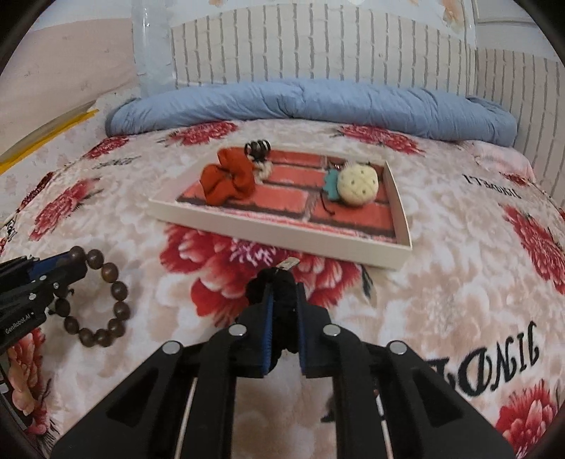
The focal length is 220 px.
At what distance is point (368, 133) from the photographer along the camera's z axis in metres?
0.597

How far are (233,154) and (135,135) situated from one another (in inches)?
35.06

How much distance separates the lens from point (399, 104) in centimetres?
61.3

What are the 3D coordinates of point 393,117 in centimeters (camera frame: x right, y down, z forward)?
(39.2, -40.5, 62.4)

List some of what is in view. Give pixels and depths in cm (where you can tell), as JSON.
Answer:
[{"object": "rolled blue quilt", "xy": [300, 102], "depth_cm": 67.1}, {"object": "shallow white tray", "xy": [282, 233], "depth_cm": 22.2}, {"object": "black lacy band", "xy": [282, 303]}, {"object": "orange scrunchie", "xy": [227, 180], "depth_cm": 29.6}, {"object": "small metal clasp", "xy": [287, 263]}, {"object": "bracelet", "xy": [114, 293]}]

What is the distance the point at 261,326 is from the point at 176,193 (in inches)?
11.78

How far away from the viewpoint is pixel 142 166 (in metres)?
0.451

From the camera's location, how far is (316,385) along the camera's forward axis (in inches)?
5.14

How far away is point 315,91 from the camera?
0.673m

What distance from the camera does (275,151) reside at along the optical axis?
41.1 centimetres

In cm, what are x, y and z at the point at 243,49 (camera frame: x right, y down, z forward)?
(-21.7, -98.7, 85.4)

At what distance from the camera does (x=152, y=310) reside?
0.176m

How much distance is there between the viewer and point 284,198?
31.4cm

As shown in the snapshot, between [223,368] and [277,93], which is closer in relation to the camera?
[223,368]

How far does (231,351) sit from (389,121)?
821mm

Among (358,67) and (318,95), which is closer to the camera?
(318,95)

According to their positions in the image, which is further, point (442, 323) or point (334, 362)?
point (442, 323)

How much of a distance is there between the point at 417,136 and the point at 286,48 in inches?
31.43
